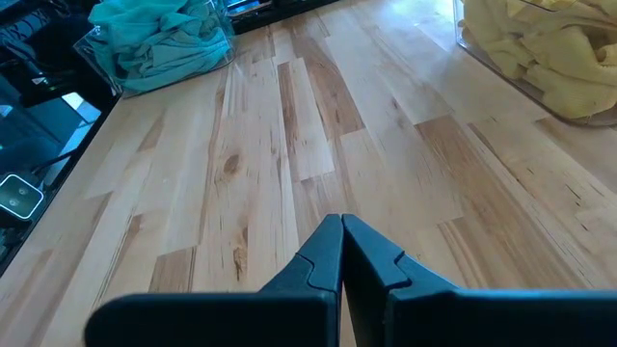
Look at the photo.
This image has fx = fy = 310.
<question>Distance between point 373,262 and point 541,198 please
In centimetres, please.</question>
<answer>21.4 centimetres</answer>
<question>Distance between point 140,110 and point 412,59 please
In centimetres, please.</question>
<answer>44.5 centimetres</answer>
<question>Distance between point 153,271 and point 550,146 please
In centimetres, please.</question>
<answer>35.0 centimetres</answer>
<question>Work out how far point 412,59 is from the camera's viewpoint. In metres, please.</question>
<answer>0.407 metres</answer>
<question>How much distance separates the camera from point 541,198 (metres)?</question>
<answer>0.223 metres</answer>
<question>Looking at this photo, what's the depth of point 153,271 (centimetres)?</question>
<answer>27.2 centimetres</answer>
